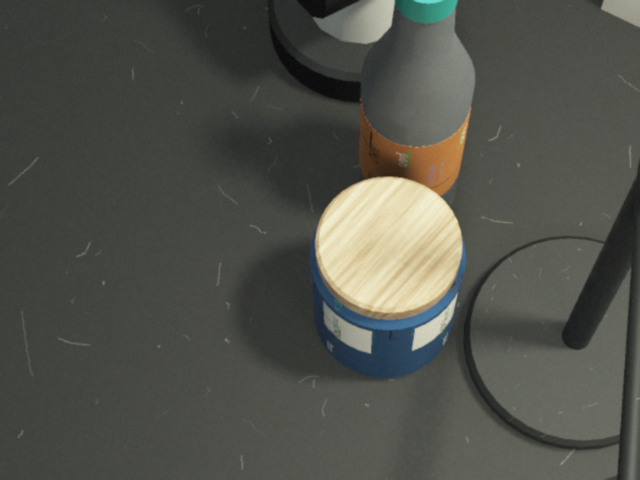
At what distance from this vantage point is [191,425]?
0.756 meters

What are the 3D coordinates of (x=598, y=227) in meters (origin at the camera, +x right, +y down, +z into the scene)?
(0.171, -0.008, 0.798)

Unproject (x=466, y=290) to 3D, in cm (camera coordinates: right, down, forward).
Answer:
(8.8, 3.0, 78.4)

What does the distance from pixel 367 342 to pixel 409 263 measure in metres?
0.057

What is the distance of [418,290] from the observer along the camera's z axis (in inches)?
26.12

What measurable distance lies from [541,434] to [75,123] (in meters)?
0.351

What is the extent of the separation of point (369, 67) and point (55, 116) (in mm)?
254

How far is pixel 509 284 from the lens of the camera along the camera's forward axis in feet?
2.528

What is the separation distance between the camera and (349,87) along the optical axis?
0.814 meters

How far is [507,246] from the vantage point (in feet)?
2.608

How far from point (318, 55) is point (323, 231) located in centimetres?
17.2

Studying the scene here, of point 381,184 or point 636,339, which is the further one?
point 381,184

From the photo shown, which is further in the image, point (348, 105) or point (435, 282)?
point (348, 105)

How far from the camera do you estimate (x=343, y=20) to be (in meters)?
0.790

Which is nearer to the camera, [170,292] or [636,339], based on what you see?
[636,339]

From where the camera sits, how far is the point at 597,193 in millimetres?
807

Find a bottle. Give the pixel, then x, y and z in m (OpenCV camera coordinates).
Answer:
[416, 98], at (0.049, -0.072, 0.658)

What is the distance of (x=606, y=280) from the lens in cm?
65.1
